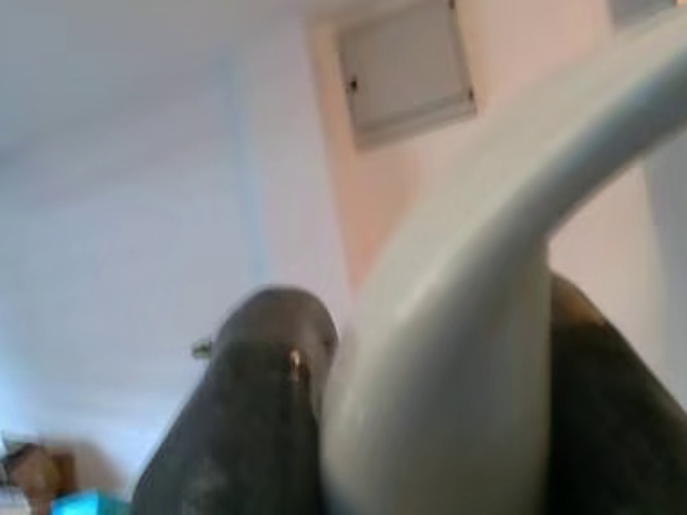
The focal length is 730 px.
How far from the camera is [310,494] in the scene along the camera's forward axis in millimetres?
61

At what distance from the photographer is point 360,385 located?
5.9cm

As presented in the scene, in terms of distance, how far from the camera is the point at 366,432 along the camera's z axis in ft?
0.193

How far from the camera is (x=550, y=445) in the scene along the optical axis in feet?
0.207

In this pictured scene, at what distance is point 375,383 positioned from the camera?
2.31 inches

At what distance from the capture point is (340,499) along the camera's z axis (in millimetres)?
60
